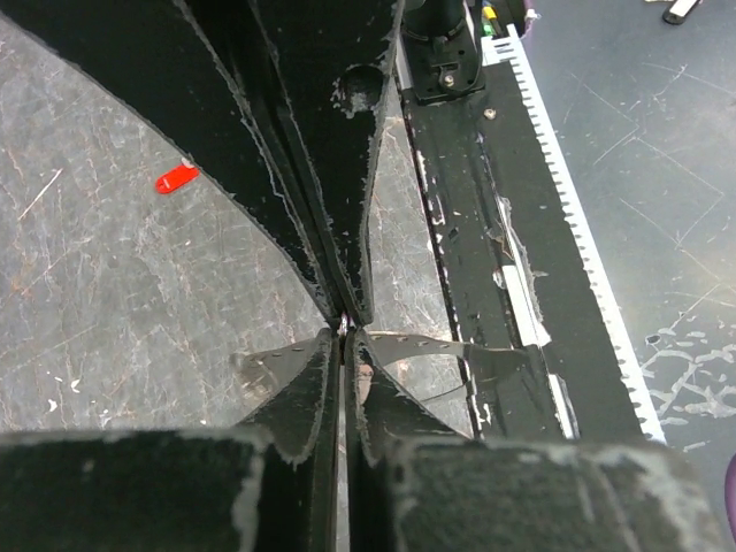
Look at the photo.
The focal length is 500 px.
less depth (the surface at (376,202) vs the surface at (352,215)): The surface at (352,215).
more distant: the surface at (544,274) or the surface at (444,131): The surface at (444,131).
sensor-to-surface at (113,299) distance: 45.1 centimetres.
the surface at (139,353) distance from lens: 42.8 centimetres.
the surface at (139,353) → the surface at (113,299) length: 6.3 centimetres.
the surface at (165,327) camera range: 43.6 centimetres.
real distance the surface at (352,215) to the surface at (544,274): 34.7 centimetres.
